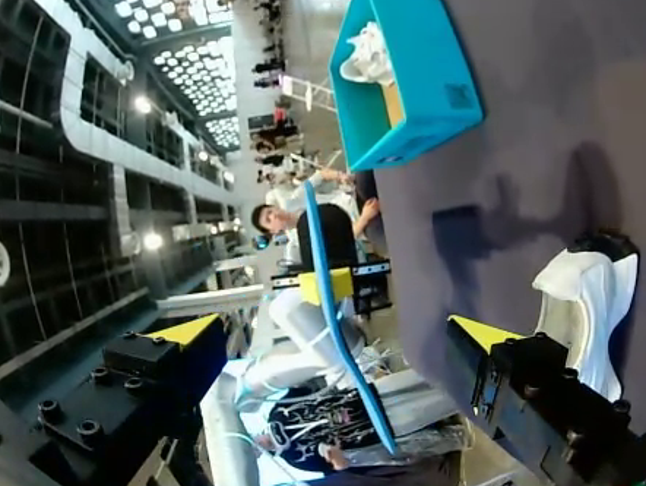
### Depth estimate for the surface at (269, 144), please. I need it in inches. Just the number.
268.0

### Let me check the distance from the surface at (269, 144) to the surface at (233, 46). I need it in inches. Just the number.
103.0

### What's the camera's distance to the surface at (389, 236) (inches)? Just the number.
38.4

### Judging from the image, how far is the surface at (389, 236) from the surface at (114, 243) (inches)? Just the number.
246.4

### Report the depth value at the surface at (233, 46). I need it in inches. Just the number.
234.2

### Next, the distance between the surface at (484, 379) and the surface at (477, 292). I need it in inches. Just the number.
20.3

### In this picture, how far from the camera is the surface at (477, 292) (inches)? Just the number.
20.8

